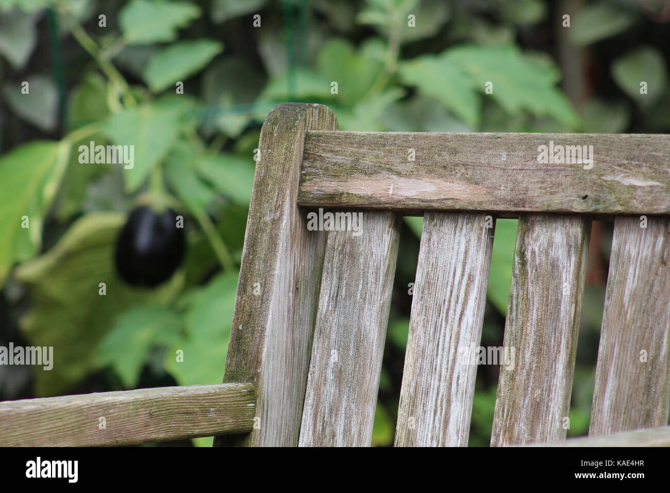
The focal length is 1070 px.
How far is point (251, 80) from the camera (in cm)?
129.2
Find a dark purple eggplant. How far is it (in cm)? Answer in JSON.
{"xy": [149, 247], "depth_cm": 107.6}
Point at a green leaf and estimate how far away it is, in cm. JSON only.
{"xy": [79, 300], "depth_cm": 124.0}
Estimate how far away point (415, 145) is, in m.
0.673
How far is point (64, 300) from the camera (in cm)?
123.3
